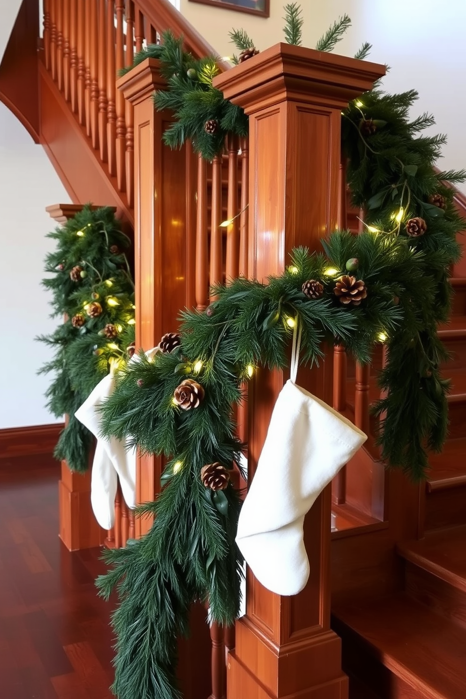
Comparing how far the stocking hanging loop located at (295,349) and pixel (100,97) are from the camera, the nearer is the stocking hanging loop located at (295,349).
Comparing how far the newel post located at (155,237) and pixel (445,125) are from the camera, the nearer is the newel post located at (155,237).
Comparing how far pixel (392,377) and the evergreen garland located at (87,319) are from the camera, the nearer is pixel (392,377).
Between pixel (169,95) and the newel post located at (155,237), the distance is 0.28 m.
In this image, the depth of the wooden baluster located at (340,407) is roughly 2.08 m.
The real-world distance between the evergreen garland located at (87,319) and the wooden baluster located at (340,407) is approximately 0.72 m.
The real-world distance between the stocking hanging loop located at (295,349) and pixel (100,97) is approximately 1.28 m.
